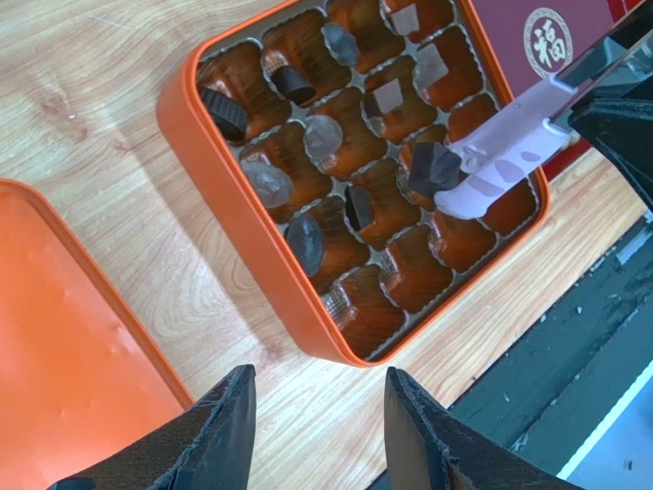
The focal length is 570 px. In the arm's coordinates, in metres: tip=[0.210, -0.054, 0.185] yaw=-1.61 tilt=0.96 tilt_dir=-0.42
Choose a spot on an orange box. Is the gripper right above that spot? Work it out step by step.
Orange box: pixel (401, 266)
Where the gripper would land: (169, 344)
Error right in the picture ≈ 0.141 m
Error up in the picture ≈ 0.048 m
Picture right, in the arm's axes = (cos(yaw), sin(yaw)) = (cos(-1.61), sin(-1.61)) = (-0.039, -0.999)
Picture up, in the arm's axes = (-sin(yaw), cos(yaw)) = (0.999, -0.039)
Move = error right × picture right + error up × picture up = 0.141 × (-0.039, -0.999) + 0.048 × (0.999, -0.039) = (0.042, -0.143) m
New position = tip + move = (0.210, -0.054) + (0.042, -0.143) = (0.252, -0.197) m
Length of the move = √(0.042² + (-0.143)²) = 0.149 m
Lined up (within 0.02 m)? 0.149 ≥ 0.02, so no
